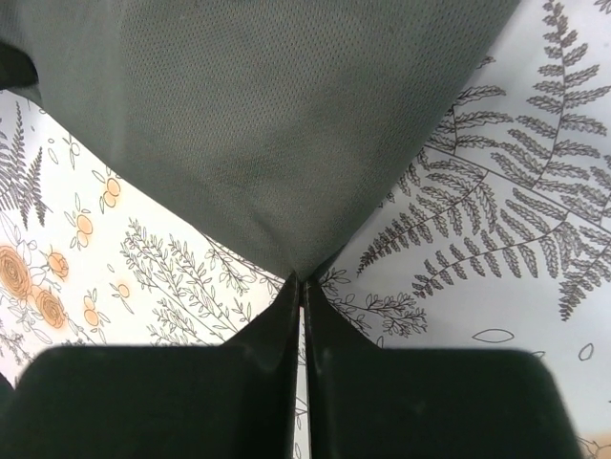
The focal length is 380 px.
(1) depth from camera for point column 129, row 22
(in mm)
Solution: 138 millimetres
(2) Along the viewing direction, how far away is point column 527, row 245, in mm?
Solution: 115 millimetres
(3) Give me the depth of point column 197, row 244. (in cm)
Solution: 17.5 centimetres
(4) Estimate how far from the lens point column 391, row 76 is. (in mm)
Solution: 111 millimetres
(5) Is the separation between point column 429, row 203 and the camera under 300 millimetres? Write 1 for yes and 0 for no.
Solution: 1
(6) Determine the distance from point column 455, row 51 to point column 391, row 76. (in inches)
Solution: 0.7 inches
